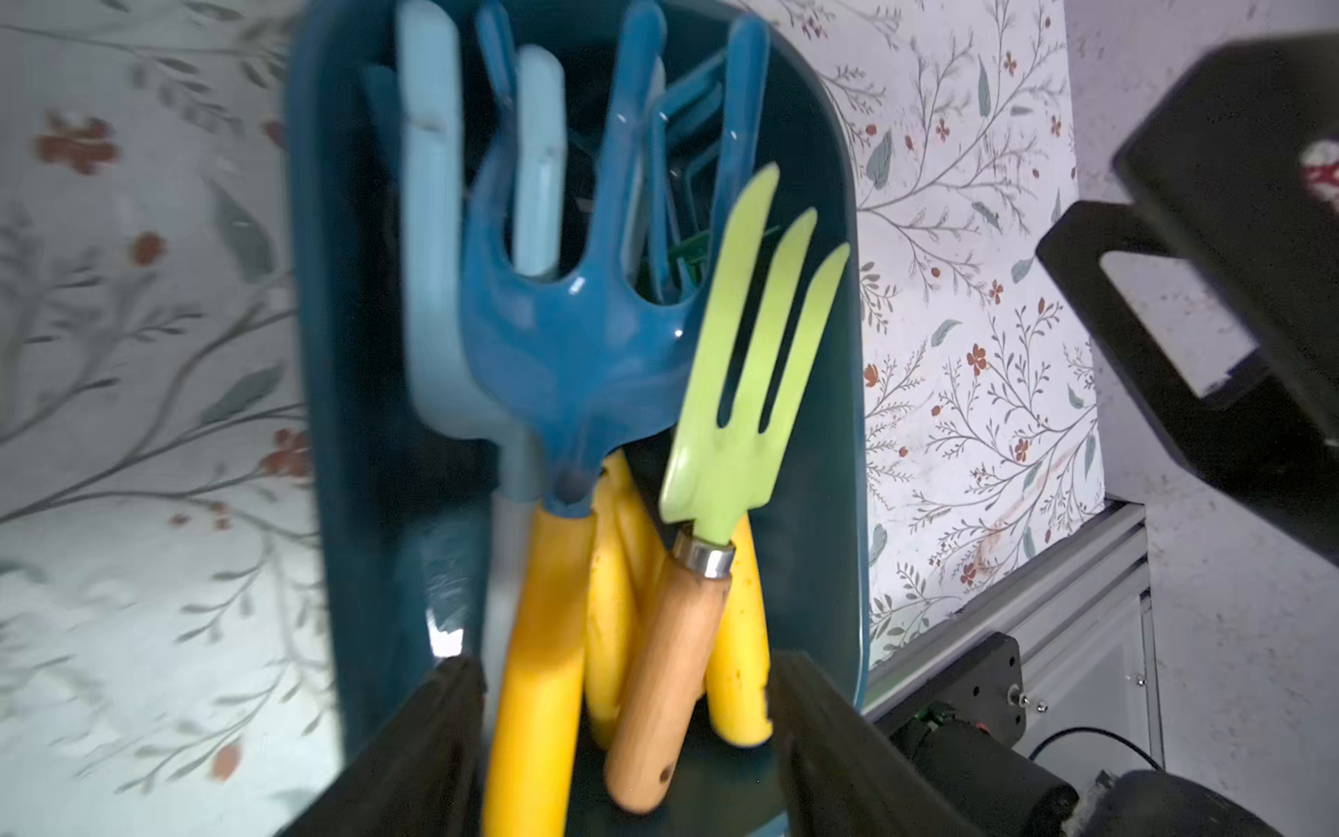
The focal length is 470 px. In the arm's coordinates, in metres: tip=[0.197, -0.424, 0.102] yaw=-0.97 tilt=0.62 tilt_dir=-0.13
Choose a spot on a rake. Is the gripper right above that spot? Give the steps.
Rake: at (713, 471)
Going straight down, the gripper lands at: (582, 613)
Offset right in the picture ~ 0.039 m
Offset up in the picture ~ 0.034 m
Picture right, in the arm's axes = (cos(yaw), sin(yaw)) = (cos(-0.97), sin(-0.97)) = (0.565, -0.825)
Picture up, in the arm's axes = (-sin(yaw), cos(yaw)) = (0.825, 0.565)
Move = offset right * picture right + offset up * picture up = 0.039 * (0.565, -0.825) + 0.034 * (0.825, 0.565) = (0.050, -0.013) m
Goal = tip + move = (0.197, -0.424) + (0.050, -0.013) = (0.247, -0.437) m
Distance to move = sqrt(0.050**2 + (-0.013)**2) = 0.052 m
Lined up (within 0.02 m)? 0.052 >= 0.02, so no
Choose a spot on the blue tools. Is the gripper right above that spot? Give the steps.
Blue tools: at (579, 349)
Going straight down, the gripper lands at: (582, 613)
Offset right in the picture ~ -0.002 m
Offset up in the picture ~ 0.067 m
Picture right, in the arm's axes = (cos(yaw), sin(yaw)) = (cos(-0.97), sin(-0.97)) = (0.565, -0.825)
Picture up, in the arm's axes = (-sin(yaw), cos(yaw)) = (0.825, 0.565)
Move = offset right * picture right + offset up * picture up = -0.002 * (0.565, -0.825) + 0.067 * (0.825, 0.565) = (0.054, 0.040) m
Goal = tip + move = (0.197, -0.424) + (0.054, 0.040) = (0.251, -0.384) m
Distance to move = sqrt(0.054**2 + 0.040**2) = 0.067 m
Lined up (within 0.02 m)? 0.067 >= 0.02, so no
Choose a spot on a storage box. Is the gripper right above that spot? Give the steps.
Storage box: at (833, 471)
Going straight down, the gripper lands at: (582, 613)
Offset right in the picture ~ 0.100 m
Offset up in the picture ~ 0.030 m
Picture right, in the arm's axes = (cos(yaw), sin(yaw)) = (cos(-0.97), sin(-0.97)) = (0.565, -0.825)
Picture up, in the arm's axes = (-sin(yaw), cos(yaw)) = (0.825, 0.565)
Move = offset right * picture right + offset up * picture up = 0.100 * (0.565, -0.825) + 0.030 * (0.825, 0.565) = (0.081, -0.066) m
Goal = tip + move = (0.197, -0.424) + (0.081, -0.066) = (0.278, -0.490) m
Distance to move = sqrt(0.081**2 + (-0.066)**2) = 0.104 m
Lined up (within 0.02 m)? 0.104 >= 0.02, so no
